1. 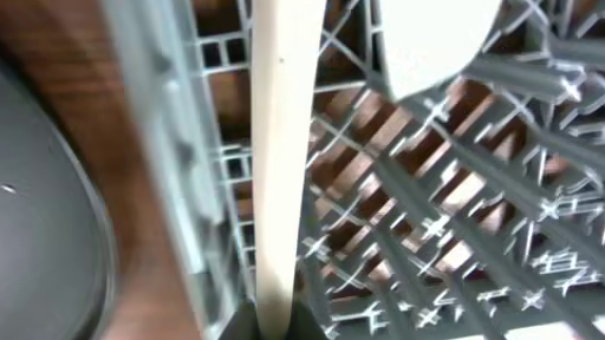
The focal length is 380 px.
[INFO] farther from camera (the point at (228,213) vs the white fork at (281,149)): point at (228,213)
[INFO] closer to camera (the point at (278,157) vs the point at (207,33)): point at (278,157)
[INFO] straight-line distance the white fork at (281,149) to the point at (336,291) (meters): 0.238
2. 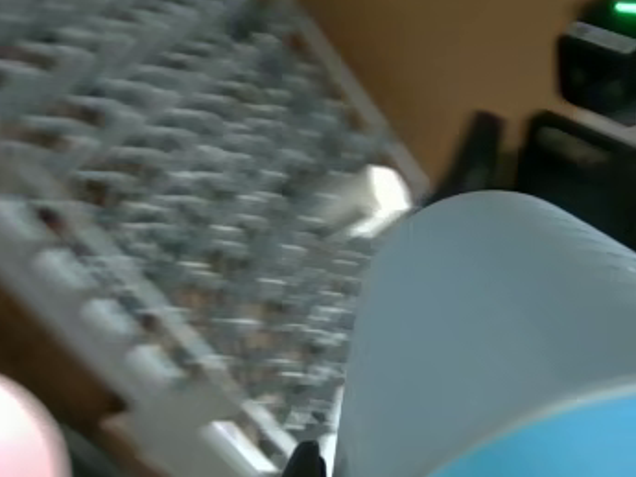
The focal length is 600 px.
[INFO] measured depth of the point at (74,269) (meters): 0.372
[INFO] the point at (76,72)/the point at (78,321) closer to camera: point at (78,321)
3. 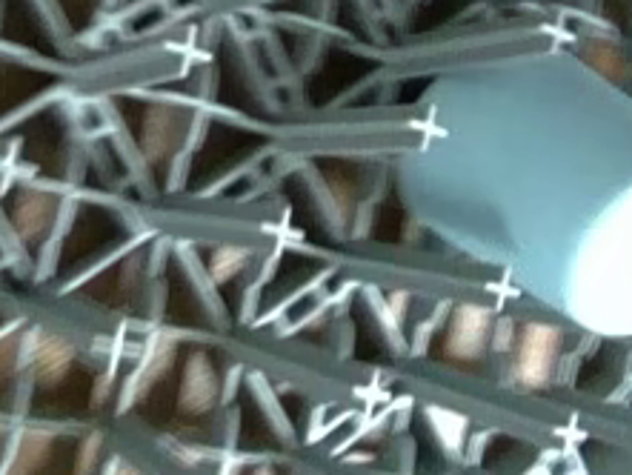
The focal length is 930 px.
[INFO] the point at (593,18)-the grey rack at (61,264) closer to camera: grey rack at (61,264)
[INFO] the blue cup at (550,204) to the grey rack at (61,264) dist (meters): 0.150
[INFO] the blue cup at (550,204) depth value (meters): 0.290
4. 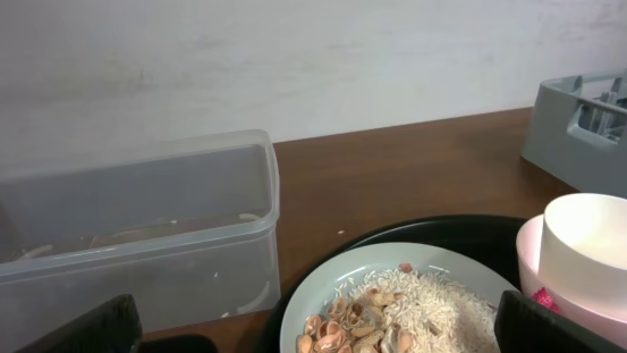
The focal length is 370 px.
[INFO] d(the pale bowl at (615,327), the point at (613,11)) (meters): 0.644
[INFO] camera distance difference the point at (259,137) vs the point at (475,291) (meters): 0.109
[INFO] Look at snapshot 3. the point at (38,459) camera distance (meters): 0.304
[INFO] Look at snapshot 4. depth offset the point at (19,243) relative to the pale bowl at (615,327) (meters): 0.205
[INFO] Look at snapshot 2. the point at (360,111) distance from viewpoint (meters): 0.789
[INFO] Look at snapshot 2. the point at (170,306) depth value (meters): 0.491
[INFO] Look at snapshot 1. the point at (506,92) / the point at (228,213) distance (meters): 0.183
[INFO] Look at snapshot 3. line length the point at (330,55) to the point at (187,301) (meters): 0.102
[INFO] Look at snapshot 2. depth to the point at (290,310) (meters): 0.595
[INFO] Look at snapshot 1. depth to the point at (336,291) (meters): 0.284
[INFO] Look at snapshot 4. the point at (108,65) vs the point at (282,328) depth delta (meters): 0.269
